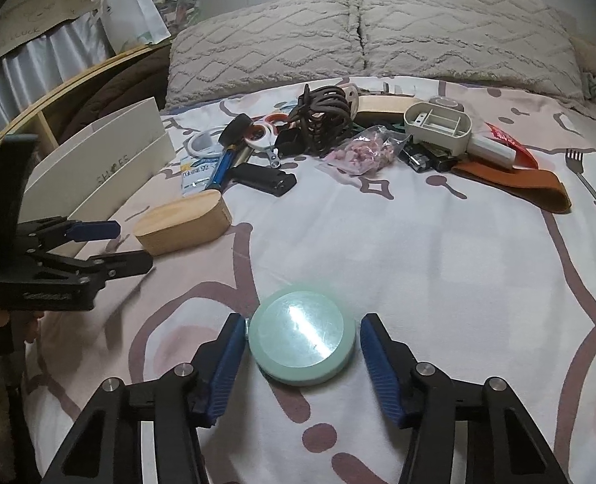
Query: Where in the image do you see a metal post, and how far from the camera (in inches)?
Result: Not visible
Query: Tell me how far into the scene point <181, 354> sits, measured from the camera. (Unit: inches)
Result: 4.7
